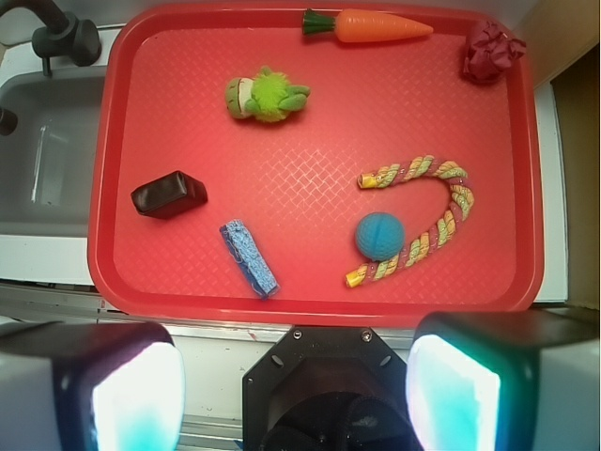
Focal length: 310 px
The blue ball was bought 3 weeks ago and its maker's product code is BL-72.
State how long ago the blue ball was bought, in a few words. 3 weeks ago
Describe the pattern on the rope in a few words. Multicoloured twisted spiral stripes
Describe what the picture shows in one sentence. A red tray beside a grey sink holds a toy carrot, a green plush toy, a crumpled dark red object, a dark brown block, a blue speckled block, a blue ball and a curved rope, with gripper parts along the bottom edge.
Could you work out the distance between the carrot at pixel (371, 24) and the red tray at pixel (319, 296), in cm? 26.5 centimetres
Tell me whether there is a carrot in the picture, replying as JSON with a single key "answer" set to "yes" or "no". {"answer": "yes"}
